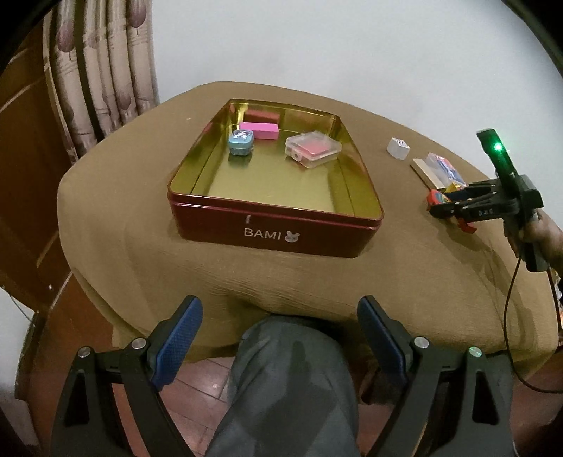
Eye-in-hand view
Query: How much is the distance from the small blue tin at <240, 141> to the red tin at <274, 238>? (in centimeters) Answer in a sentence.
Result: distance from the small blue tin at <240, 141> to the red tin at <274, 238> is roughly 15.6 cm
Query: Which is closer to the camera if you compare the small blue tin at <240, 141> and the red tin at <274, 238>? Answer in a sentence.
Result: Comparing how far the small blue tin at <240, 141> and the red tin at <274, 238> are from the camera, the nearer is the red tin.
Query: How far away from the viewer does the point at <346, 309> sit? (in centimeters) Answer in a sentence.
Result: From the lens, the point at <346, 309> is about 17.3 cm away.
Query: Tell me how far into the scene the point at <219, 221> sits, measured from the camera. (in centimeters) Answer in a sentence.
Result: The point at <219, 221> is at a depth of 16.2 cm.
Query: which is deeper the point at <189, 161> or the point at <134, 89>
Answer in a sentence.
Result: Measured from the camera, the farther of the point at <189, 161> and the point at <134, 89> is the point at <134, 89>.
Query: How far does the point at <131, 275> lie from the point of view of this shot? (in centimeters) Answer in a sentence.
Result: The camera is separated from the point at <131, 275> by 22.5 cm.
